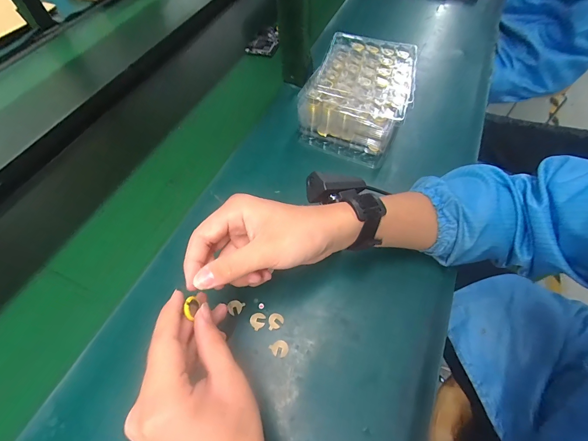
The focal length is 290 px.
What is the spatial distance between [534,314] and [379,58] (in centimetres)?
46.8

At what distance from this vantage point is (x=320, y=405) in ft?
0.973

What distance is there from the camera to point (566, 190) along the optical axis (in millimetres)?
292

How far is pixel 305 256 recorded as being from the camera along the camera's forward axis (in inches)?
10.45

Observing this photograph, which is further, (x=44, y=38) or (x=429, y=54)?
(x=44, y=38)

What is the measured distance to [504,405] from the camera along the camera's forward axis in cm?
40.0

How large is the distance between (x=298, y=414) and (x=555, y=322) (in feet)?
1.339

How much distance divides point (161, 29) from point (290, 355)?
1.124 metres

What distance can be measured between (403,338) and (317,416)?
0.120 m

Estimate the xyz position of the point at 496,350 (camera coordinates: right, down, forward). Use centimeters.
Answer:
(29.9, 19.2, 43.4)

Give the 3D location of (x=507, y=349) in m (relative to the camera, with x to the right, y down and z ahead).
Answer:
(0.312, 0.188, 0.429)

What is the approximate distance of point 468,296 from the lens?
49.5cm

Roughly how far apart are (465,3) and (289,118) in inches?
24.53

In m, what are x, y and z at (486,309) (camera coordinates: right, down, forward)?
(0.308, 0.141, 0.468)

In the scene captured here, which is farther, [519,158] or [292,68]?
[519,158]

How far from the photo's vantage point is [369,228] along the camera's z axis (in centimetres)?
29.7

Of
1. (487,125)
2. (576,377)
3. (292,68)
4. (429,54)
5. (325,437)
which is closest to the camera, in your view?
(325,437)

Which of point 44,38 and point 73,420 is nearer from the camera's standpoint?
point 73,420

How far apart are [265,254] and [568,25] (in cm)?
112.1

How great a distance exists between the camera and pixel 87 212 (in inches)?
42.03

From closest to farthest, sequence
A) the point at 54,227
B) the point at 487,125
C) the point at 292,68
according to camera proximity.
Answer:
the point at 292,68, the point at 487,125, the point at 54,227

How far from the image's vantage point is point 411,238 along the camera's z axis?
13.12 inches

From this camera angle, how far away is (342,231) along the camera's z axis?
288 mm
